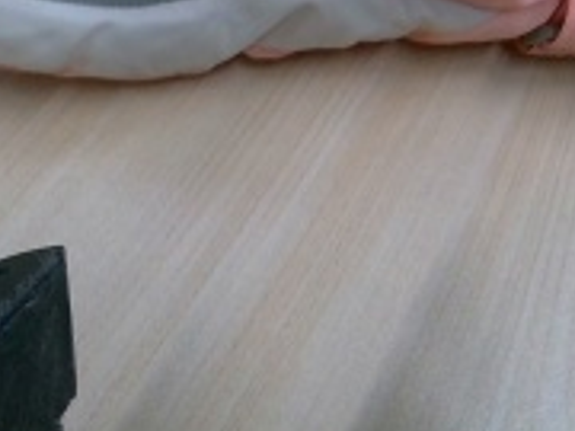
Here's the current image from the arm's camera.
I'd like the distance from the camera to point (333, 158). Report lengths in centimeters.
15.5 centimeters.
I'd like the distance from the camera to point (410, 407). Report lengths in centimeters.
12.8 centimeters.
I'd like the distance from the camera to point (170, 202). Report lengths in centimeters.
14.3 centimeters.
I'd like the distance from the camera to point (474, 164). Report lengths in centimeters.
15.9 centimeters.
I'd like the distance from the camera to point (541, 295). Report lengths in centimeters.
14.4 centimeters.
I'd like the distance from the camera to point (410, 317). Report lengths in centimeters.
13.7 centimeters.
